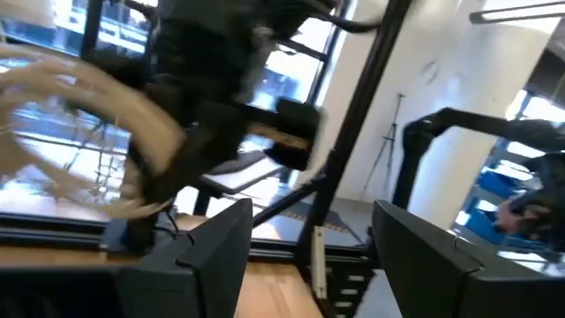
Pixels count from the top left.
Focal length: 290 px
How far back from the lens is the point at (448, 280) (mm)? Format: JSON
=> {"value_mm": 62}
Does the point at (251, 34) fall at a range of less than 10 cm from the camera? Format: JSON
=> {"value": false}
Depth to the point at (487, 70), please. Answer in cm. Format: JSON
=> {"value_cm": 285.9}
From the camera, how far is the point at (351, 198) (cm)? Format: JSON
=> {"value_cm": 413.9}
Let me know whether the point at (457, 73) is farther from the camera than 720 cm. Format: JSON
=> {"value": false}
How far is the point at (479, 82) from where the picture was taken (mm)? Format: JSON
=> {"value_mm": 2923}
